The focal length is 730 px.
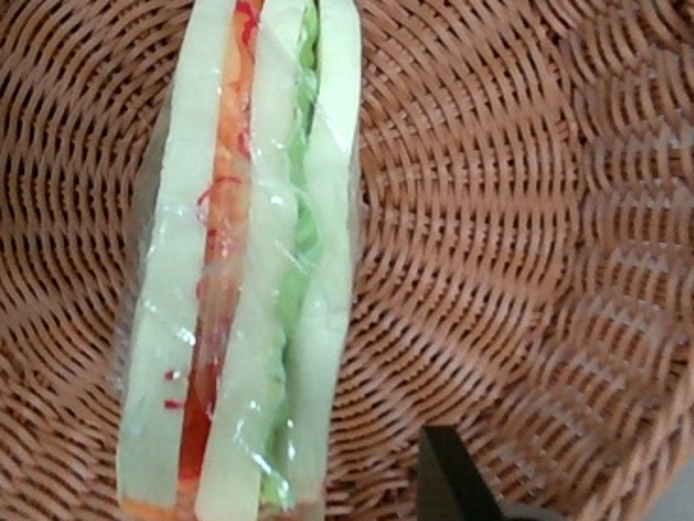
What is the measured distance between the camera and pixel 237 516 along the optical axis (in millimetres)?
145

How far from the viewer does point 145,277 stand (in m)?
0.164

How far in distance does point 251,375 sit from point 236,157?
5.6 centimetres

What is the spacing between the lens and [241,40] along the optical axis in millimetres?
195

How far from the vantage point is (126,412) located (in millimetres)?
151

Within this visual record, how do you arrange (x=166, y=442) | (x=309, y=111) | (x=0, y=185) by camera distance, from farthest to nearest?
(x=0, y=185)
(x=309, y=111)
(x=166, y=442)

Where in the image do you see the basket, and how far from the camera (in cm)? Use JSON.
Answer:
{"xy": [600, 130], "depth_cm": 23.4}

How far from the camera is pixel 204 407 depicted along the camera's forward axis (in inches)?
5.97

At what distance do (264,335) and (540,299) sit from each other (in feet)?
0.414

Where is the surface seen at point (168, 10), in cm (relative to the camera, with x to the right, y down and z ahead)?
(-5.8, -8.1, 23.0)

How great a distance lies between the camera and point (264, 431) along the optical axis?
0.500 ft

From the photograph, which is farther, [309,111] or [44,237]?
[44,237]

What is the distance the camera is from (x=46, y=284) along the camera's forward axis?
0.835 ft

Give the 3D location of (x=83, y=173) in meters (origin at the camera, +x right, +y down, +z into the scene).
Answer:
(-0.090, -0.030, 0.244)

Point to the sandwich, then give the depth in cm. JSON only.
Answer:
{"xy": [241, 262], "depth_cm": 16.7}

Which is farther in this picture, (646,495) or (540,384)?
(540,384)

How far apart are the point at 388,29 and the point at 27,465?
19.4 cm

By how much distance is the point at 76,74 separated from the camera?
0.772ft

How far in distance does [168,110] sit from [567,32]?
12.6 cm
